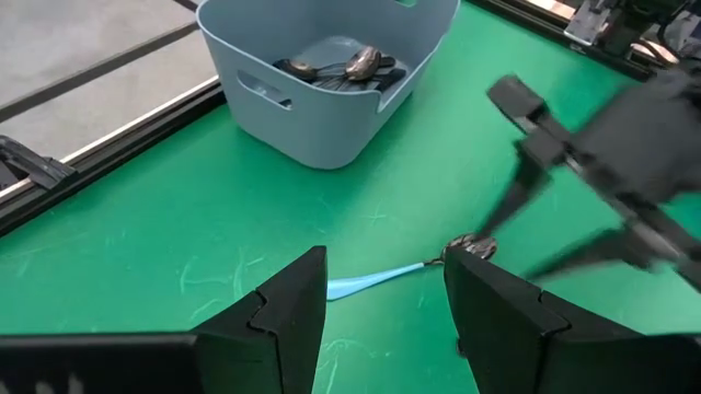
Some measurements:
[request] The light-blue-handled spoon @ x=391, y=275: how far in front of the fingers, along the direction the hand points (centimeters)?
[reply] 17.7 cm.
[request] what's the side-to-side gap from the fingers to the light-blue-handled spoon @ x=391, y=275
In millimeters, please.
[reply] Right by 22 mm.
